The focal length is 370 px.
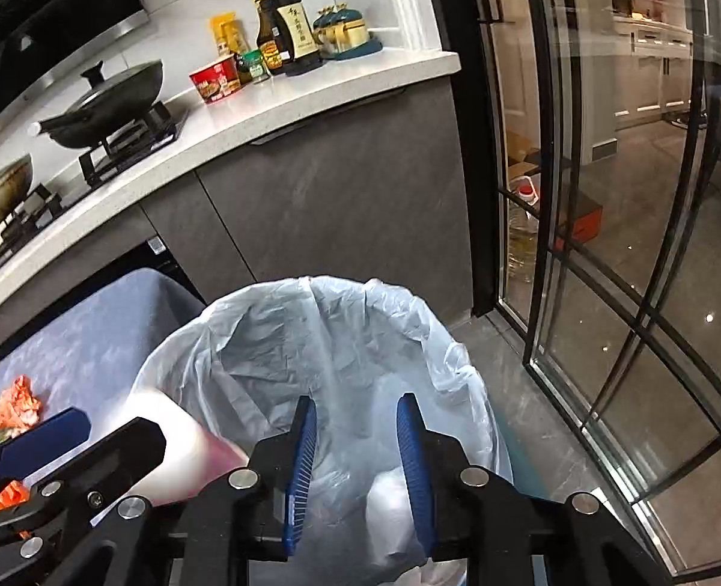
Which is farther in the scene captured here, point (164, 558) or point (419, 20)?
point (419, 20)

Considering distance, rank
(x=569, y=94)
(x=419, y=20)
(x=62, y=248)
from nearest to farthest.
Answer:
1. (x=569, y=94)
2. (x=62, y=248)
3. (x=419, y=20)

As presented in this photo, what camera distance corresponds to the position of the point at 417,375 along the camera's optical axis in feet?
0.975

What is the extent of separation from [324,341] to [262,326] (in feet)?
0.172

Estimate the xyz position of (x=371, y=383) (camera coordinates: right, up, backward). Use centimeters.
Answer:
(1.0, -8.4, -34.2)

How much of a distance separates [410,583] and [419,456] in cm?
9.5

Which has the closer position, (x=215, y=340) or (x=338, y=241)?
(x=215, y=340)

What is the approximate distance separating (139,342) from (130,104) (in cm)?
64.2

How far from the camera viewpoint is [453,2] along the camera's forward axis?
54.8cm

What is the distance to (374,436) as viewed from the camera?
0.381 m

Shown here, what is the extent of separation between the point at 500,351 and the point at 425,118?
0.713 meters

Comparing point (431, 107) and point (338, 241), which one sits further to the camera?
point (338, 241)

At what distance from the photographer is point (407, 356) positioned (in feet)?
0.940

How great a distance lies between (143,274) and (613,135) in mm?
680

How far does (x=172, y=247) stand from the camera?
2.134ft

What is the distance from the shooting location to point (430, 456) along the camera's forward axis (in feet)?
0.286

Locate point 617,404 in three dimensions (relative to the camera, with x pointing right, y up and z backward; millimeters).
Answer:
(577, -239, -663)

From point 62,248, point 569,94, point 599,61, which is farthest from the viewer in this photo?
point 62,248

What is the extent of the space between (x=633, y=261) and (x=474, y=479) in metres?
0.606

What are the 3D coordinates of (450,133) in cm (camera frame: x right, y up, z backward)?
(18.7, 33.4, -71.3)

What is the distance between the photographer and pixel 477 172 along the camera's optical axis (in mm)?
803

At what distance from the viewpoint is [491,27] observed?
0.572 metres

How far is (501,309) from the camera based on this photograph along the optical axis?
3.657ft
